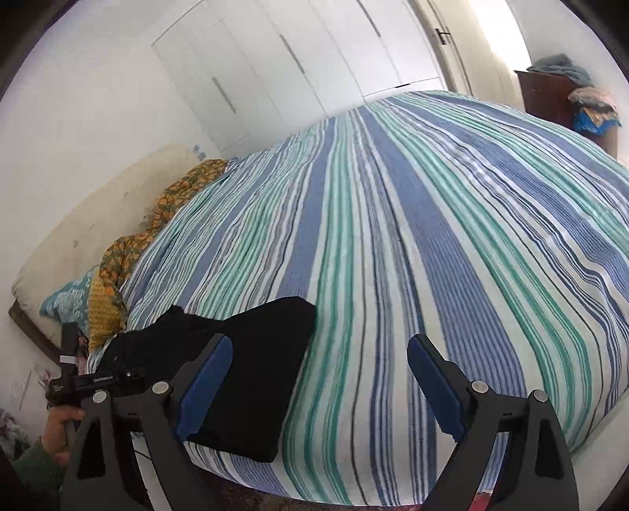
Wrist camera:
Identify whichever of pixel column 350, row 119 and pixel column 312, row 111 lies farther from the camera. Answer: Pixel column 312, row 111 is deeper.
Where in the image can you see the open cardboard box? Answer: I can't find the open cardboard box in this picture.
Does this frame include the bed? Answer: Yes
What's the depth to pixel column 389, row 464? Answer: Pixel column 389, row 464 sits about 13.0 centimeters away.
